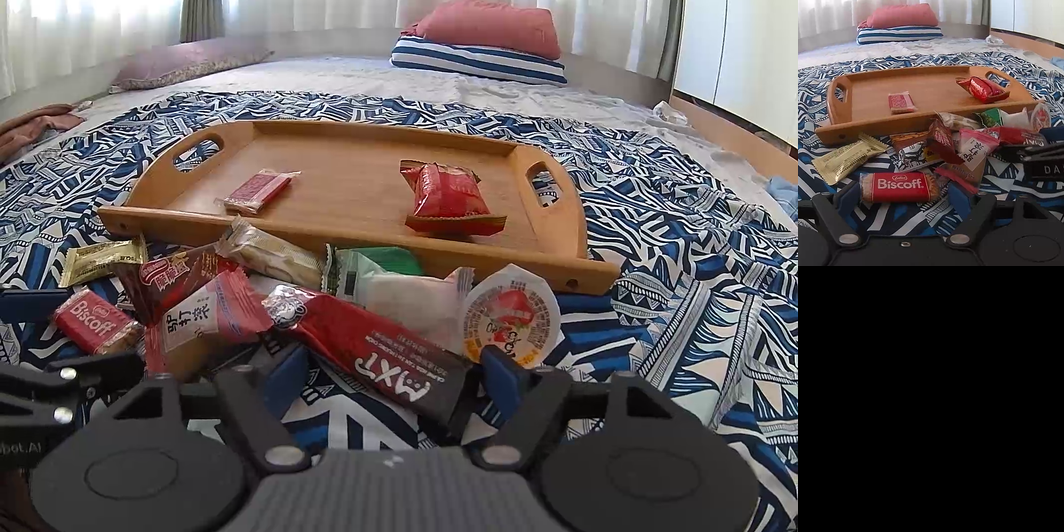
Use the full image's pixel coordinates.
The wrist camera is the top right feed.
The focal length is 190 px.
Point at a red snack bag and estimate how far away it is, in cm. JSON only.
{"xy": [982, 88], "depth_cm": 28.9}
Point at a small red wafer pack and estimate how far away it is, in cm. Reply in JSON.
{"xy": [902, 103], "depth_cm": 28.5}
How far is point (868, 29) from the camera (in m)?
1.202
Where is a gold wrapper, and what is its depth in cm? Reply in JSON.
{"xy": [847, 160], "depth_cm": 18.7}
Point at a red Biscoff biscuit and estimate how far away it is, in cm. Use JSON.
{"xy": [900, 186], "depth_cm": 15.0}
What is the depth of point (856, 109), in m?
0.293
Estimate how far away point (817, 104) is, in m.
0.331
